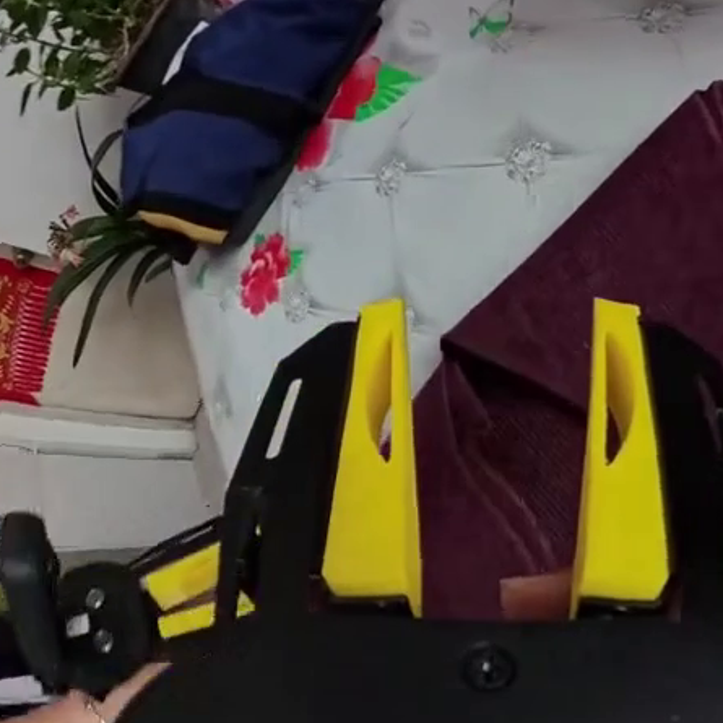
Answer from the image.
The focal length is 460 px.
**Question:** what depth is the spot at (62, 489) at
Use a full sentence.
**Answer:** The depth of the spot at (62, 489) is 186.6 centimeters.

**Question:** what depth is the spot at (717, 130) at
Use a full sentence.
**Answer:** The depth of the spot at (717, 130) is 19.1 centimeters.

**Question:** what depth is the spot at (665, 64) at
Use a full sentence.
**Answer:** The depth of the spot at (665, 64) is 23.3 centimeters.

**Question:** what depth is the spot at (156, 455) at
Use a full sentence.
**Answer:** The depth of the spot at (156, 455) is 218.4 centimeters.

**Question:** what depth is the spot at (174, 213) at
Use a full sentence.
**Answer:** The depth of the spot at (174, 213) is 49.7 centimeters.

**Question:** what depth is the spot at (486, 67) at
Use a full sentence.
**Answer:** The depth of the spot at (486, 67) is 35.1 centimeters.

